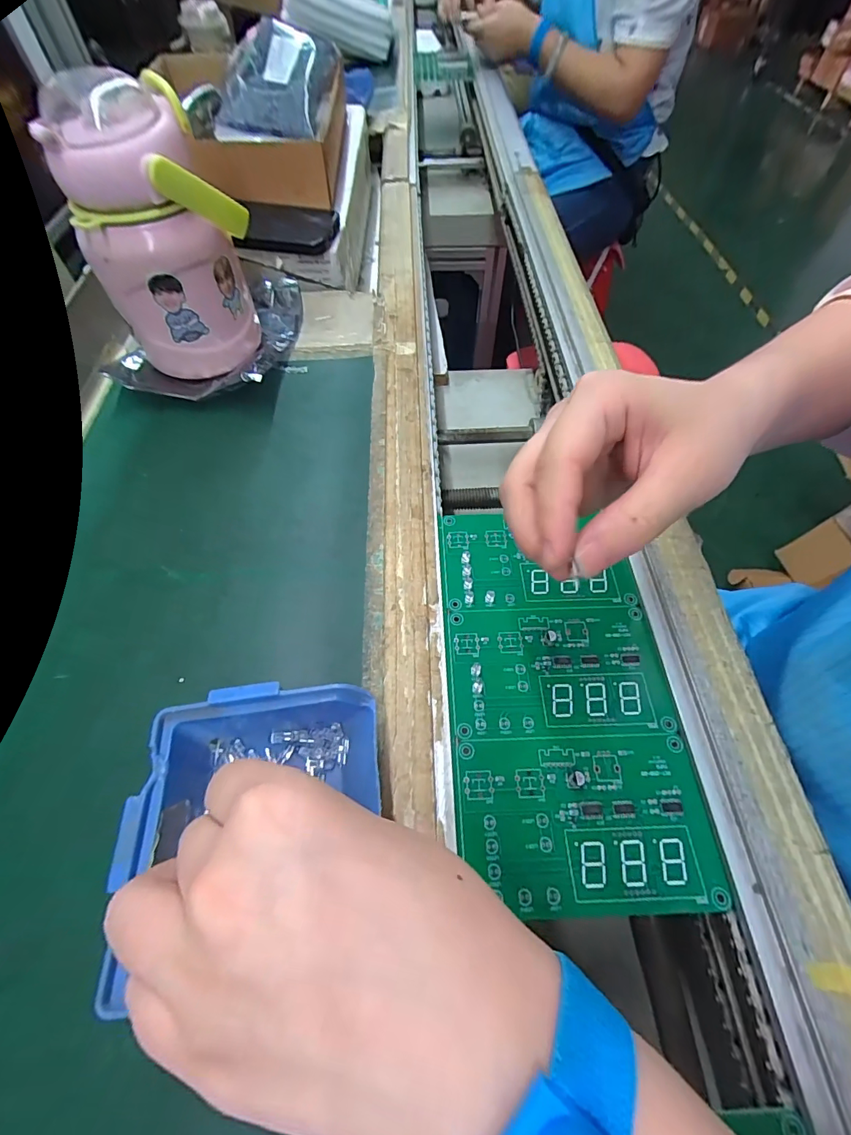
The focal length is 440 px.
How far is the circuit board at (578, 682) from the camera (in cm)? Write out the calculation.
Edges: (450, 684), (666, 679)
Actual size ≈ 12.8 cm
Apparent size = √((666 − 450)² + (684 − 679)²) = 216 px
Depth = focal length × actual size ÷ apparent size = 440 × 12.8 ÷ 216 = 26.1 cm
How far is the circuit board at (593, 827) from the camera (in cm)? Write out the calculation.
Edges: (457, 825), (712, 825)
Actual size ≈ 12.8 cm
Apparent size = 712 − 457 = 255 px
Depth = focal length × actual size ÷ apparent size = 440 × 12.8 ÷ 255 = 22.1 cm
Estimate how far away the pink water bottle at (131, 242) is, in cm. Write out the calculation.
Edges: (65, 70), (242, 367)
Actual size ≈ 26.2 cm
Apparent size = √((242 − 65)² + (367 − 70)²) = 346 px
Depth = focal length × actual size ÷ apparent size = 440 × 26.2 ÷ 346 = 33.3 cm
